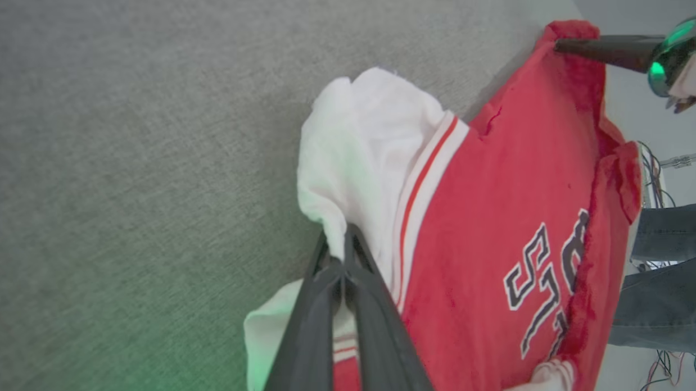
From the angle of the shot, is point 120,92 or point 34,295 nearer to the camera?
point 34,295

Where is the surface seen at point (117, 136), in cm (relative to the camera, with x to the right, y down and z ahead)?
(-10.1, -2.6, 11.7)

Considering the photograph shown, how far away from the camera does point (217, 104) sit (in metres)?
0.138

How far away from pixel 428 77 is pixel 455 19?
0.087 m

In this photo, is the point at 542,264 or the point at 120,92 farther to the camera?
the point at 542,264

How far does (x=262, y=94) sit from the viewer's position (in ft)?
0.488

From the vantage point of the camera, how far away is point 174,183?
0.397ft

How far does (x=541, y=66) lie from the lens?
0.278 m

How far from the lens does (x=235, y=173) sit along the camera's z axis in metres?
0.133

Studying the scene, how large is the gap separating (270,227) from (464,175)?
13.5cm

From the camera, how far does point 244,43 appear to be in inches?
6.03

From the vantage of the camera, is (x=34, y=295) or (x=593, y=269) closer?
(x=34, y=295)

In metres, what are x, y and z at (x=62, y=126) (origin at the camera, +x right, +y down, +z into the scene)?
(-0.120, -0.029, 0.110)

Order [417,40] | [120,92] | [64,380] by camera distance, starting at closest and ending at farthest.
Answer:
[64,380], [120,92], [417,40]

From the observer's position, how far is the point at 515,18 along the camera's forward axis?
29.9 cm

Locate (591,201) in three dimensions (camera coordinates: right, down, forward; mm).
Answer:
(258, 6, 295)

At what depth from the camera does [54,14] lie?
0.389ft

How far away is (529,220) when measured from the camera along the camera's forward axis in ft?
0.752

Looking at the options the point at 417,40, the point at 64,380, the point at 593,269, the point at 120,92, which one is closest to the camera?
the point at 64,380

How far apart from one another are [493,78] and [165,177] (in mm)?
263

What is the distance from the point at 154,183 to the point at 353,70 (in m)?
0.131

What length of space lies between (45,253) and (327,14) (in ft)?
0.639
